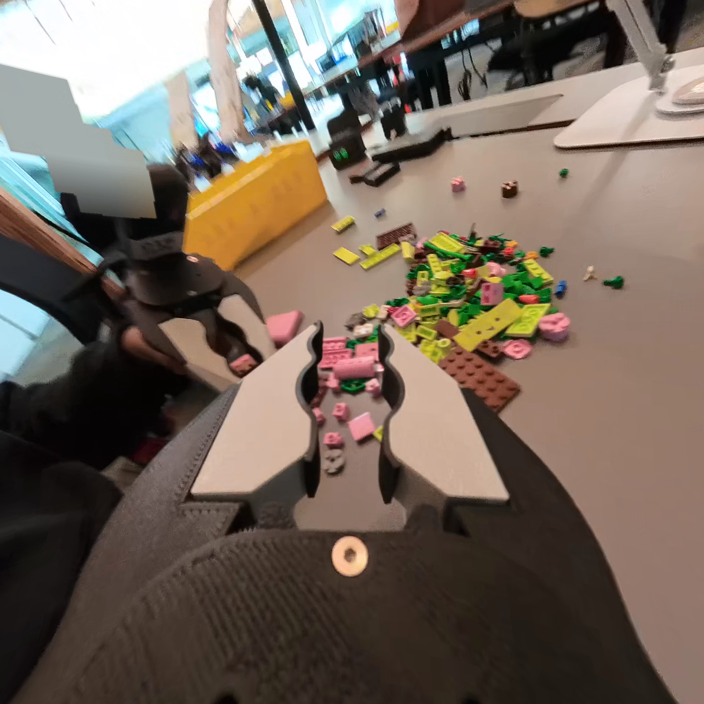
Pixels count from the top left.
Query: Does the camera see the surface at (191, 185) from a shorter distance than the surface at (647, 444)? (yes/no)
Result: no
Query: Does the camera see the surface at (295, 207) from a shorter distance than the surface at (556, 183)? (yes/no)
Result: no
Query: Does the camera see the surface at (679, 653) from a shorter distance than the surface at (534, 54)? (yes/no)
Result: yes
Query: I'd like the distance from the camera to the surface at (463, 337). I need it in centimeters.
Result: approx. 21.5 centimetres
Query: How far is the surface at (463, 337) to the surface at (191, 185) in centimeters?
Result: approx. 145.7 centimetres
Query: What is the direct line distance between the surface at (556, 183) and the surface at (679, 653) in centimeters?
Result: approx. 35.8 centimetres
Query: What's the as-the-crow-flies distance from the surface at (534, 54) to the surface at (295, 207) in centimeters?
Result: approx. 172.5 centimetres
